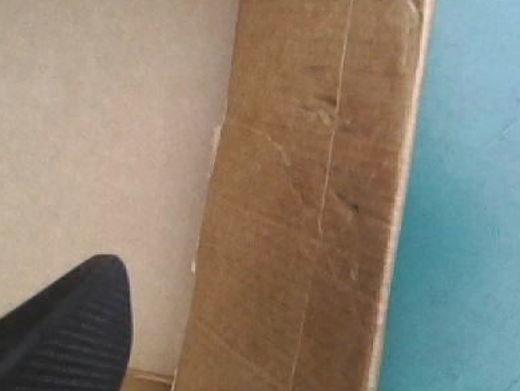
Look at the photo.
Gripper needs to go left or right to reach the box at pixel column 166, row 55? left
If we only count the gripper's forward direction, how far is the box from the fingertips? 0.18 meters
